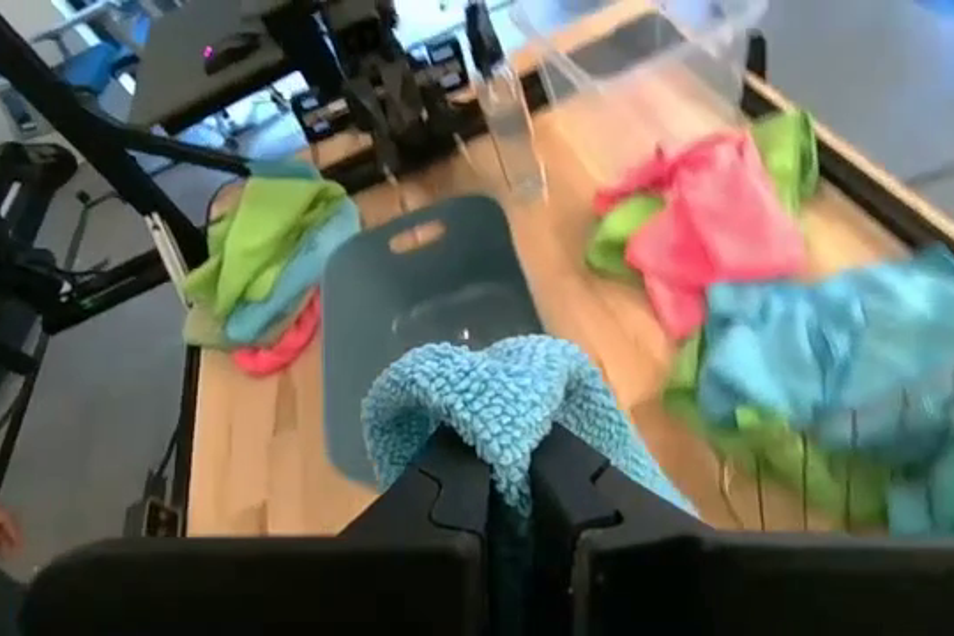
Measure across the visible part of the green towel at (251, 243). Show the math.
Real size ≈ 19.7 cm
Edges: (203, 304), (304, 179)
Size in pixels = √((304 - 203)² + (304 - 179)²) = 161 px
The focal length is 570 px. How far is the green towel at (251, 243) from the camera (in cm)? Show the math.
Distance from the camera = focal length · real size / size in pixels = 570 · 19.7 / 161 = 69.7 cm
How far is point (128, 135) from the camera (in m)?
0.70
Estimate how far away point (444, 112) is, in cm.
79.4
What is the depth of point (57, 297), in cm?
87.0
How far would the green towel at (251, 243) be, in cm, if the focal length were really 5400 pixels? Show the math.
Distance from the camera = focal length · real size / size in pixels = 5400 · 19.7 / 161 = 660.7 cm
